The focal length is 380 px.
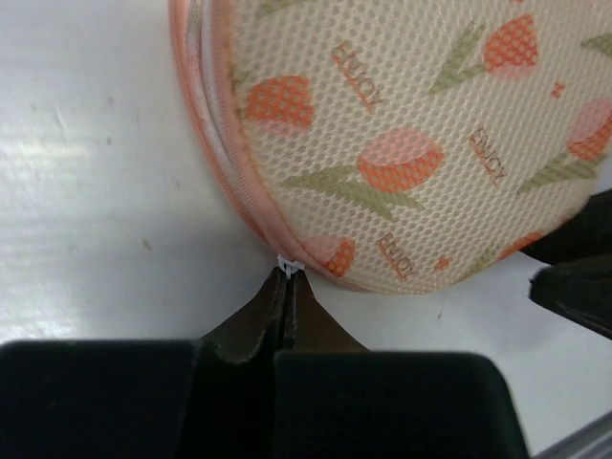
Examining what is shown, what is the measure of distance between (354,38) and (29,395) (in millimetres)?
117

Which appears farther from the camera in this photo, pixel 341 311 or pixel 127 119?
pixel 341 311

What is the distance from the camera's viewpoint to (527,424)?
0.238 meters

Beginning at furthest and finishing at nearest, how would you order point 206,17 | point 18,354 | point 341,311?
point 341,311 > point 206,17 > point 18,354

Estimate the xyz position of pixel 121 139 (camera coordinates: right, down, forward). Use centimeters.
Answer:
(-6.3, -3.2, 12.8)

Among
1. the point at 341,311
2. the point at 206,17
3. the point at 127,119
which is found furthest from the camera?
the point at 341,311

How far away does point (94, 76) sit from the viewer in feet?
0.405

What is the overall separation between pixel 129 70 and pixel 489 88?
12.6 centimetres

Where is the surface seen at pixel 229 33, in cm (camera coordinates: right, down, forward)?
(-2.1, -5.6, 10.4)

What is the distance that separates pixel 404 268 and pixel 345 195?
0.040 meters

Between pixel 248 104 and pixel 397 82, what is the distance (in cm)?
4.9

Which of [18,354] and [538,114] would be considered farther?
[538,114]

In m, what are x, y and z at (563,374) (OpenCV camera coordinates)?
(0.179, 0.098, 0.255)

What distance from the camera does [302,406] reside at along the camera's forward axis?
3.0 cm

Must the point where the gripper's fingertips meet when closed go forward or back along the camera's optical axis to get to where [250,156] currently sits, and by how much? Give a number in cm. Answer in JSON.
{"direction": "back", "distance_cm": 3.3}

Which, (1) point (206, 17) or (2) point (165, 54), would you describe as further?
(2) point (165, 54)

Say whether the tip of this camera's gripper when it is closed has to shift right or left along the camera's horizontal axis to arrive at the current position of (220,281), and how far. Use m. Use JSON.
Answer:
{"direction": "left", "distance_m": 0.027}

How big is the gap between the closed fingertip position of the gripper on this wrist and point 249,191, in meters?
0.043

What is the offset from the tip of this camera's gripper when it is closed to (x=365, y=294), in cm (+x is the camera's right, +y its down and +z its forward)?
(3.5, 1.2, 2.8)

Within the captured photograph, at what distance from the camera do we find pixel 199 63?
0.375 feet

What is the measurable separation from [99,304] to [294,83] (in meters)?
0.098

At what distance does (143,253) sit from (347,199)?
74 mm

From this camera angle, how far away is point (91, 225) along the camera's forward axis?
0.410 feet

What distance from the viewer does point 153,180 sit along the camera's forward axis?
13.3 cm

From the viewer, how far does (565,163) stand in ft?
0.500

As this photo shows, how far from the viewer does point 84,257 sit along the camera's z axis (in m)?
0.124

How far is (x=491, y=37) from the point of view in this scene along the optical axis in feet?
0.413
